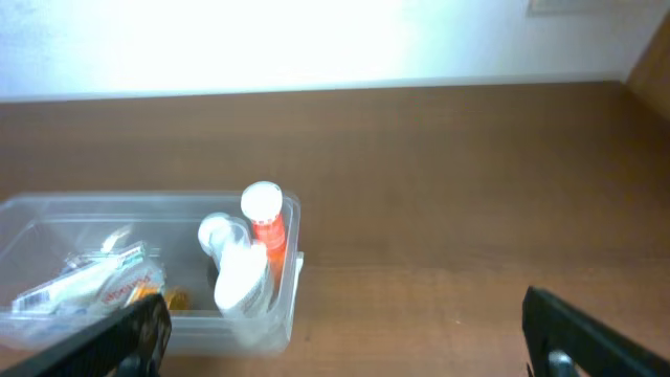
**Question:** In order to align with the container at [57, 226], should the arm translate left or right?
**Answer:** Left.

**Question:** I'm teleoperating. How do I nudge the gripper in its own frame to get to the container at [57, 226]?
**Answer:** 12.3 inches left / 5.0 inches down / 10.0 inches forward.

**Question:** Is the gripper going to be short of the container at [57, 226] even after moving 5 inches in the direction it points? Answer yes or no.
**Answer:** Yes.

